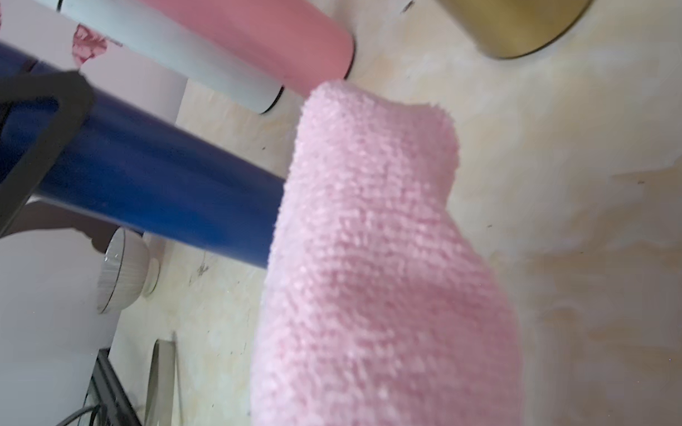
estimated 3D distance, the bunched pink cloth at [382, 317] to the spot at [253, 105] ... 37.1cm
Distance (the spot at [199, 52], the spot at [585, 132]) ... 30.9cm
the bunched pink cloth at [382, 317] depth value ... 5.6cm
the spot at [496, 4] depth ... 17.3cm
lens-to-spot at [199, 52] distance ... 33.6cm
the spot at [83, 256] distance to camera ... 64.5cm
the spot at [541, 190] range from camera ... 18.1cm
the spot at [253, 105] depth estimate ... 39.2cm
